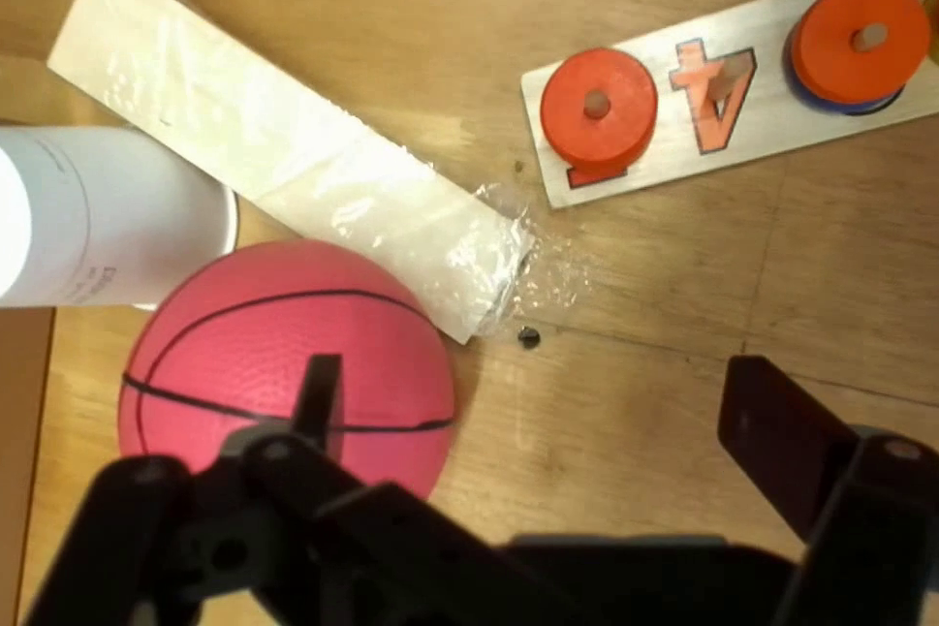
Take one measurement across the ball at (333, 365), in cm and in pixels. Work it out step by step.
Physical span ≈ 10.9 cm
Endpoints: (135, 342), (453, 379)
Span in the image = √((453 − 135)² + (379 − 342)²) = 320 px
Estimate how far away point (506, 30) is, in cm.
28.6
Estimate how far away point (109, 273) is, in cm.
27.0
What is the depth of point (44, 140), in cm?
25.2
